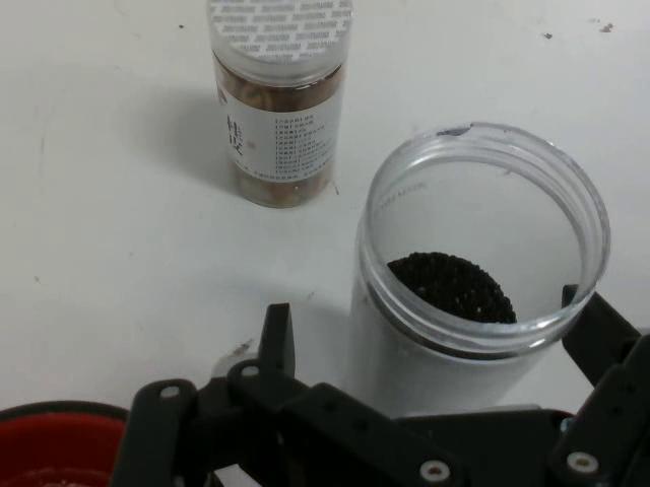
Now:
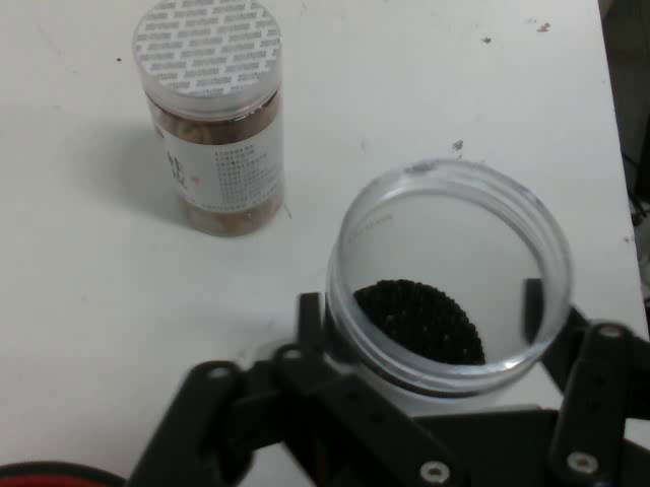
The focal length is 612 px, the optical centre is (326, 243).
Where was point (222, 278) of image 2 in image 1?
[267, 247]
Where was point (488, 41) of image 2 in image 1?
[549, 36]
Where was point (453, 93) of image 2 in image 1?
[510, 86]
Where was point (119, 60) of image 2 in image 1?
[182, 27]
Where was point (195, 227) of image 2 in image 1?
[244, 196]
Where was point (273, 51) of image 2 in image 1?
[344, 22]
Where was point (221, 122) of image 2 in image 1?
[286, 89]
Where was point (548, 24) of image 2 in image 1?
[612, 25]
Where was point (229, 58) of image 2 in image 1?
[299, 26]
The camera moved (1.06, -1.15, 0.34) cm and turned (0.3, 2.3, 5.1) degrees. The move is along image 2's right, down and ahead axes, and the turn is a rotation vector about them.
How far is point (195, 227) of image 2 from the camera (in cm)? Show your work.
In image 1: (244, 196)
Lens distortion: small
Corrected for the turn = (244, 196) rotated by (-0.3, -2.3, -5.1) degrees = (215, 208)
Parallax in x = 215 - 195 = 20 px
Pixels from centre = 215 - 326 = -111 px
Depth = (focal length * move right - pixels from centre * move ahead) / parallax = (612 * 1.06 - (-111) * 0.34) / 20 = (648.72 - (-37.74)) / 20 = 686.46 / 20 = 34.3 cm
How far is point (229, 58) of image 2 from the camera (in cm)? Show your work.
In image 1: (299, 26)
Lens distortion: small
Corrected for the turn = (299, 26) rotated by (-0.3, -2.3, -5.1) degrees = (255, 33)
Parallax in x = 255 - 229 = 26 px
Pixels from centre = 255 - 326 = -71 px
Depth = (focal length * move right - pixels from centre * move ahead) / parallax = (612 * 1.06 - (-71) * 0.34) / 26 = (648.72 - (-24.14)) / 26 = 672.86 / 26 = 25.9 cm
